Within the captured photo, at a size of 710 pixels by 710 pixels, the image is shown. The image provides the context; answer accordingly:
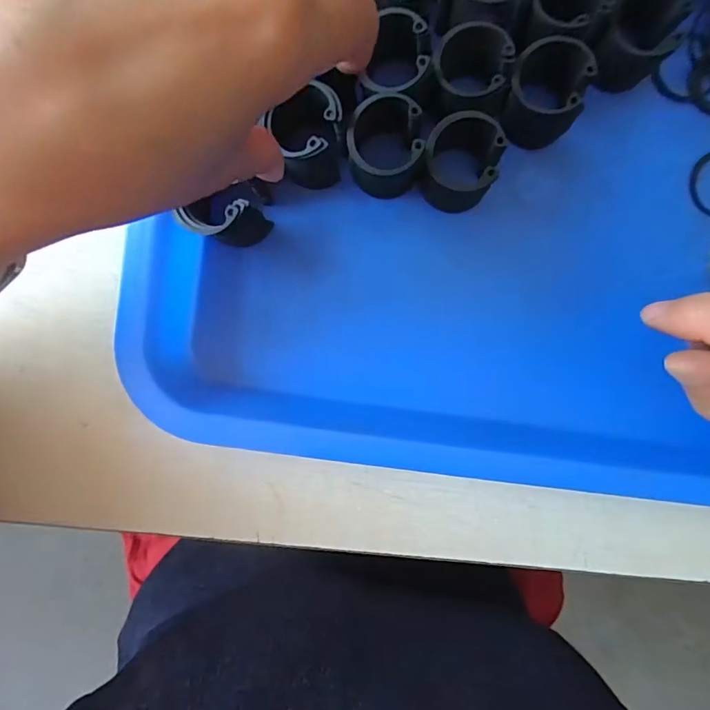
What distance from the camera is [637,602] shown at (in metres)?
1.032

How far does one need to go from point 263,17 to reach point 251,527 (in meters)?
0.228

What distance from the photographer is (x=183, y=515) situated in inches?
10.05

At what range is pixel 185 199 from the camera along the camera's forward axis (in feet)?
0.445

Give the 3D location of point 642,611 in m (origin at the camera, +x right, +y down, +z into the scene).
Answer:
(0.621, 0.556, 1.024)

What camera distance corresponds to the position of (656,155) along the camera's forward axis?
256 millimetres

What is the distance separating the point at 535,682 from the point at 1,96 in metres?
0.275

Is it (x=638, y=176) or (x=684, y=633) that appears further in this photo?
(x=684, y=633)

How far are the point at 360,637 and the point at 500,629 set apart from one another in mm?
73

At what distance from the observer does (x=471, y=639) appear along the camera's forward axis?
0.223 meters

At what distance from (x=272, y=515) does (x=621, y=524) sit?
0.643 ft

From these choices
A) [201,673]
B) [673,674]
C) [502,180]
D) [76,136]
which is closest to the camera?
[76,136]

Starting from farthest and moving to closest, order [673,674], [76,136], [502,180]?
[673,674] → [502,180] → [76,136]

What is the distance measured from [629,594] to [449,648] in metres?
1.074

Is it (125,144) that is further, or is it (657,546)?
(657,546)

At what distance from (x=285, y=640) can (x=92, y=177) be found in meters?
0.192

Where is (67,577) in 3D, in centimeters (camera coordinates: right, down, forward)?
(-57.3, 44.4, 94.2)

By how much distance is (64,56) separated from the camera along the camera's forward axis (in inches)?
3.83

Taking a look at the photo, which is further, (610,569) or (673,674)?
(673,674)

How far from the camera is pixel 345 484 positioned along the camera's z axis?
0.259 meters

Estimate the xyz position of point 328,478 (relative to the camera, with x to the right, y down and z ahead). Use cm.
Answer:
(-1.5, 6.8, 25.9)

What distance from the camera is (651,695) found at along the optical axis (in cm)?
97.4

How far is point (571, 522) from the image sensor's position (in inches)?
10.51
